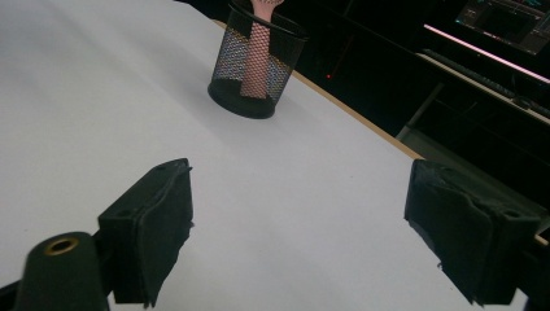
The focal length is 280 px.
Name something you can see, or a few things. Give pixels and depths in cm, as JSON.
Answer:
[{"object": "cup", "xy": [256, 60], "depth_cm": 27.4}]

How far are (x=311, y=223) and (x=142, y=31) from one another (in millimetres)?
353

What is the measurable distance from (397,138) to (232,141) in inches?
61.27

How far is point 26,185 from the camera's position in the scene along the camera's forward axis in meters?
0.151

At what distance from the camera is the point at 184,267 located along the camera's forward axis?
15.0 centimetres

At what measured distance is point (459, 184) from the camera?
3.02 inches

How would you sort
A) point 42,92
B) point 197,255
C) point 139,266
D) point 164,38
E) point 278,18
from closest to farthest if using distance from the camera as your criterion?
point 139,266
point 197,255
point 42,92
point 278,18
point 164,38

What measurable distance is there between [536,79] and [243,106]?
5.067 ft

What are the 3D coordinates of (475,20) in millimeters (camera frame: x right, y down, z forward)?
(948, -642, 1312)

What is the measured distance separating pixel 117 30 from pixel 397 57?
975mm

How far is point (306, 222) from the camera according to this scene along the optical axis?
0.701ft

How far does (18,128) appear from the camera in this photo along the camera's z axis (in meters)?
0.178

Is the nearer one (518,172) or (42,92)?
(42,92)

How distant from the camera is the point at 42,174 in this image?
16.0 centimetres

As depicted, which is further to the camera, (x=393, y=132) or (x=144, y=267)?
(x=393, y=132)

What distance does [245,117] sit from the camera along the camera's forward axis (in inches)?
12.10

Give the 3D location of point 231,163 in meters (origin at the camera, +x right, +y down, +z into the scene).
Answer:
(-0.035, 0.006, 0.234)

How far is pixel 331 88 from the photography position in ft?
6.356
